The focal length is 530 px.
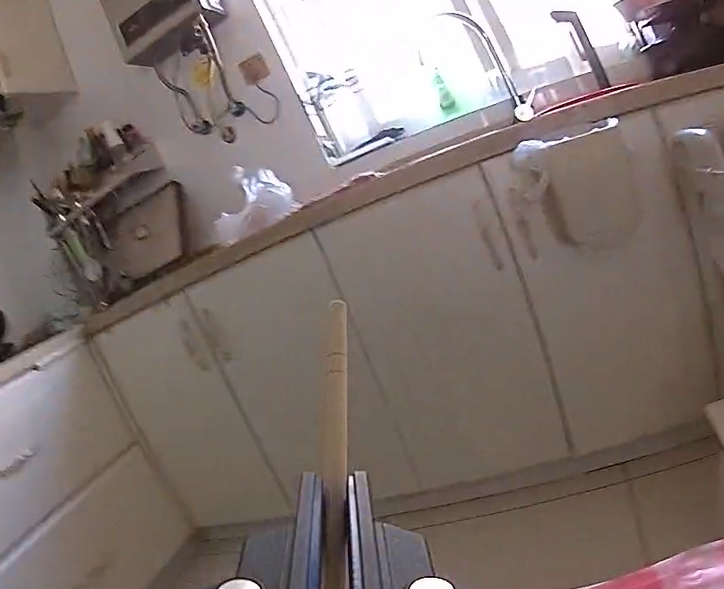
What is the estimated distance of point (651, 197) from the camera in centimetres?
90.8

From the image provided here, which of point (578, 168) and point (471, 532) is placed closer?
point (578, 168)

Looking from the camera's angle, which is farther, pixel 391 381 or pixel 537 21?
pixel 537 21

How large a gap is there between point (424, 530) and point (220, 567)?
1.991 ft

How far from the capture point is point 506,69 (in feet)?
4.425

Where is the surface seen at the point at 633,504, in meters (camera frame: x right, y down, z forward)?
(0.588, 0.426, 0.957)

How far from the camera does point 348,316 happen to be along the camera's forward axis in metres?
1.149

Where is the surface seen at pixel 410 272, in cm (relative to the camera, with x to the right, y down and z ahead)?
(9.9, -4.7, 108.7)

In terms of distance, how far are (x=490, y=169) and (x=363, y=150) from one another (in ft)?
2.265

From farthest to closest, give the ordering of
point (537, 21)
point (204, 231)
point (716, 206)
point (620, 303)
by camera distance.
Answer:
point (204, 231) → point (537, 21) → point (620, 303) → point (716, 206)

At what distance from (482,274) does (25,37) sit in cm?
186.7

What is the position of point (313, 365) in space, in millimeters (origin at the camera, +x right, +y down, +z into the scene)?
(-112, 163, 1205)

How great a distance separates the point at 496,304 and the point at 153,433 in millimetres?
1012

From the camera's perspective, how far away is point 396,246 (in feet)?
3.552

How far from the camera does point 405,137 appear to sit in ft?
5.151

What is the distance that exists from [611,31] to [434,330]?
1.095 metres

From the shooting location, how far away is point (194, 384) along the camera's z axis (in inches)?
51.59

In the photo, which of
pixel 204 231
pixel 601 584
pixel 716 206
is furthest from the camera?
pixel 204 231

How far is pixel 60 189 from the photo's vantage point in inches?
70.41

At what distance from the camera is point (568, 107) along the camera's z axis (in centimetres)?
90.4

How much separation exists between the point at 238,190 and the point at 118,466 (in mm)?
843

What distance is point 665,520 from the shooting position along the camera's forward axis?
87.0cm

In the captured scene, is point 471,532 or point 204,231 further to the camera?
point 204,231
